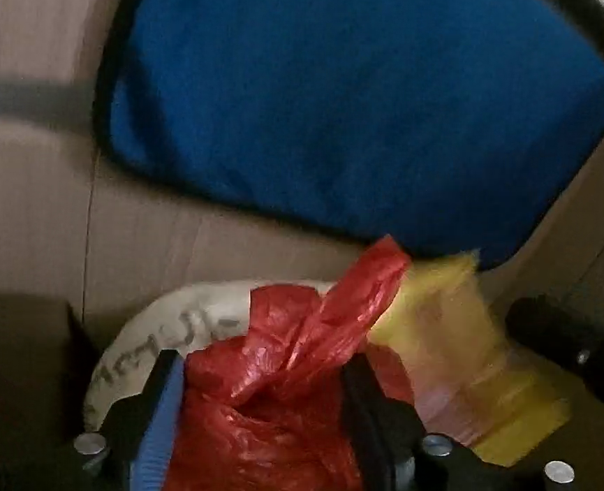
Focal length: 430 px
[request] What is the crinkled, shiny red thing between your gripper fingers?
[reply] A plastic bag
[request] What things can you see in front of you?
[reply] I can see a crumpled red plastic bag, a yellow plastic wrapper, a blue mat with dark edging, a pale rounded object with dark writing on it, and parts of grippers on a wooden surface.
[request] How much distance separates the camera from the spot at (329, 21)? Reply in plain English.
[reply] Maybe 17.7 cm.
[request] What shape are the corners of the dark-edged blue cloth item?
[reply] The corners of the blue item that are in view are rounded.
